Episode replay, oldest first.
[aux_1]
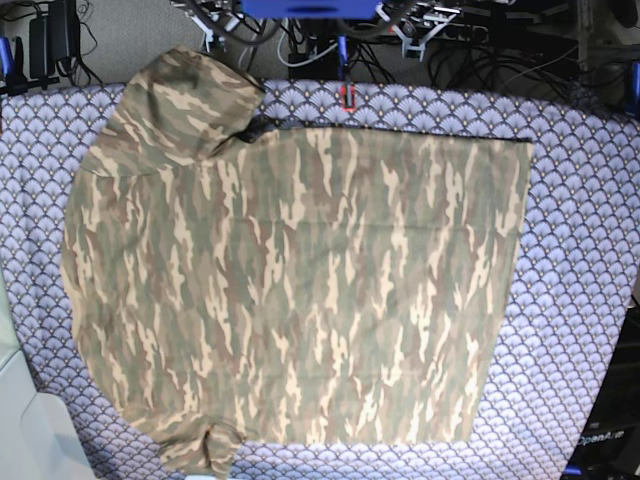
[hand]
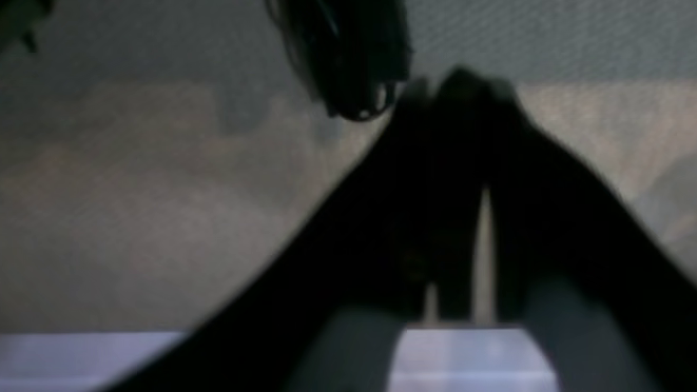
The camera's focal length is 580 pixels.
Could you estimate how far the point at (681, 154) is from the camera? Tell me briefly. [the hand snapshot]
Around 68.2 cm.

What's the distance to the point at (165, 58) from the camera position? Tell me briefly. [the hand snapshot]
Maybe 70.6 cm.

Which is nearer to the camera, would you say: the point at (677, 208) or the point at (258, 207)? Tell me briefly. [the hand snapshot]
Going with the point at (677, 208).

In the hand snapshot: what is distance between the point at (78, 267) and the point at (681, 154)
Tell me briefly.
Around 92.6 cm, point to point.

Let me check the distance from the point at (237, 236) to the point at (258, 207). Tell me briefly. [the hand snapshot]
Somewhere around 8.0 cm.

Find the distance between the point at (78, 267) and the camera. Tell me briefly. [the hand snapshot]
Depth: 103.1 cm.

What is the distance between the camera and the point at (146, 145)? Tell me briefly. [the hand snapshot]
81.1 cm or so.

